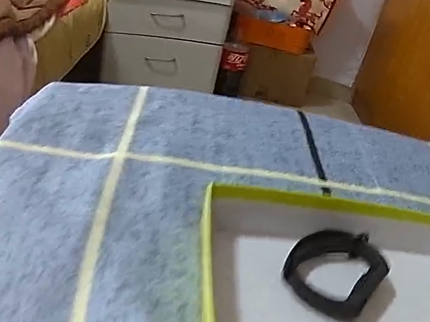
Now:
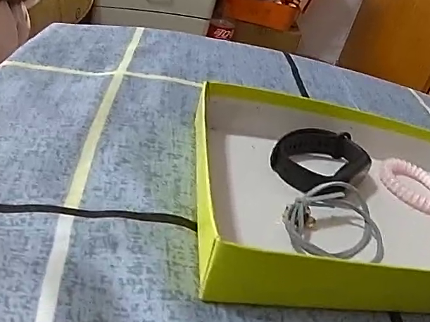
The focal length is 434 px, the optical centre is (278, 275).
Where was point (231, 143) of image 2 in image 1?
[241, 249]
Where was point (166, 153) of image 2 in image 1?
[169, 270]
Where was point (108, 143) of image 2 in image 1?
[107, 260]
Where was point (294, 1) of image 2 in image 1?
[309, 23]
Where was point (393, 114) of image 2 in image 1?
[412, 184]
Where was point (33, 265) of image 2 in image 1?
out of view
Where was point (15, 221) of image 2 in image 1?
out of view
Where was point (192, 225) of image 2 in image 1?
out of view
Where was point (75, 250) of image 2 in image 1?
out of view
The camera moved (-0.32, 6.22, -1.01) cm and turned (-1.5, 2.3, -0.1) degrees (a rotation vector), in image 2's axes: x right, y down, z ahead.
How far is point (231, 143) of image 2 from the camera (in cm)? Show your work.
Same point in image 1: (241, 249)
Lens distortion: too large to triangulate
Depth by eye ≈ 26.5 cm
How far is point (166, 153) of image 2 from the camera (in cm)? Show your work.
Same point in image 1: (169, 270)
Lens distortion: too large to triangulate
Depth by eye ≈ 23.9 cm
